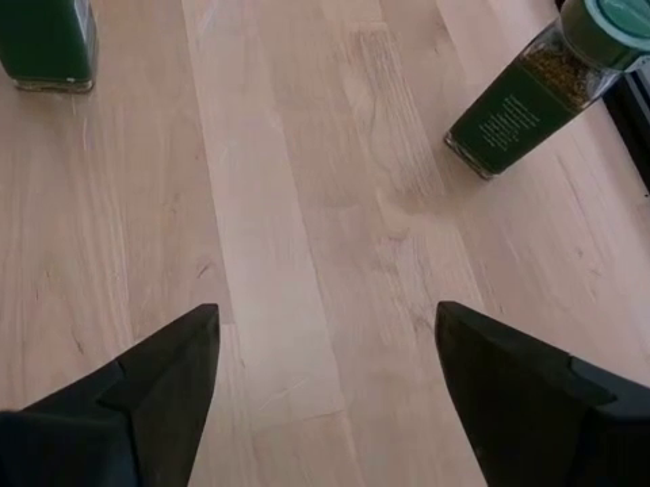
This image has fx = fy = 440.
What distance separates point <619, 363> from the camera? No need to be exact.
I'd estimate 27cm.
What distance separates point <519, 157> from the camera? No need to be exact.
I'd estimate 26cm.
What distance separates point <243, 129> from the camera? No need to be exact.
I'd estimate 25cm.
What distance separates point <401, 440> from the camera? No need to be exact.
I'd estimate 22cm.
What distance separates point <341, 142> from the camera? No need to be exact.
I'd estimate 27cm.
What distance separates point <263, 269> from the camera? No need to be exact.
I'd estimate 23cm.
